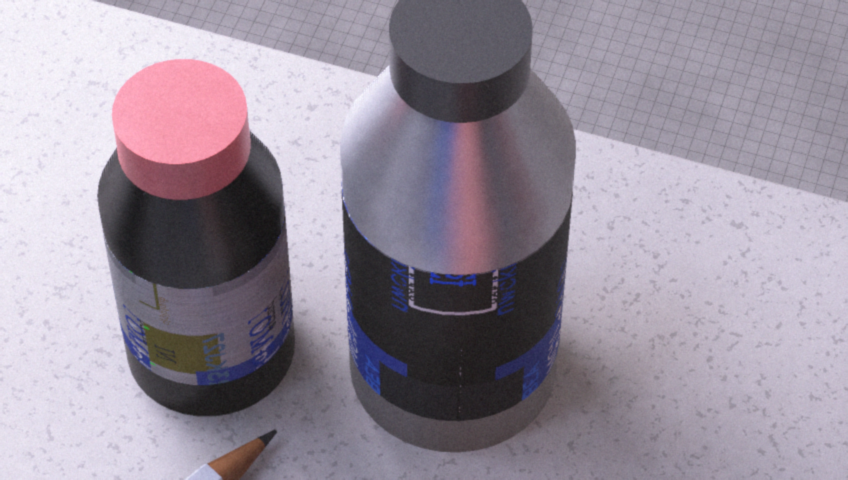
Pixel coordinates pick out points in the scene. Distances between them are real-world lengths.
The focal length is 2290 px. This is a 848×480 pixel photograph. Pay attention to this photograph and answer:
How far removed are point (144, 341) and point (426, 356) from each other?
7.1cm

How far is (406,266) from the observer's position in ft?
1.660

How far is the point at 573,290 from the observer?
59.5 cm

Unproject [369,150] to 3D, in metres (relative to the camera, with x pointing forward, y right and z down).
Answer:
(0.496, -0.012, -0.019)

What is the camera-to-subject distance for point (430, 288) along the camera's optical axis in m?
0.510

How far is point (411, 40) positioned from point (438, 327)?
0.077 m

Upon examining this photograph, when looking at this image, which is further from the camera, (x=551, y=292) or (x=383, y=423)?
(x=383, y=423)

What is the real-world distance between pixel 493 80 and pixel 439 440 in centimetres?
12.4

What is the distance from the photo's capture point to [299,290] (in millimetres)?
595

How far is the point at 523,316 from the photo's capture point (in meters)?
0.526

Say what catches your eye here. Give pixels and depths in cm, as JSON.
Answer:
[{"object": "bottle", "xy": [456, 227], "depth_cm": 49.2}]

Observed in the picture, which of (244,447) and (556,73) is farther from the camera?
(556,73)

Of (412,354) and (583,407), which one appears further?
(583,407)

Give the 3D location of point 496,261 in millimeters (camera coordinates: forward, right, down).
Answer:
(503, 16, 5)

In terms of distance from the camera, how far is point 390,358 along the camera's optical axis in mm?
541

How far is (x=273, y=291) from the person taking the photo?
54.6 cm

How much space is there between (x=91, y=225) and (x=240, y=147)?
0.111 meters

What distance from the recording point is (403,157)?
48.9cm
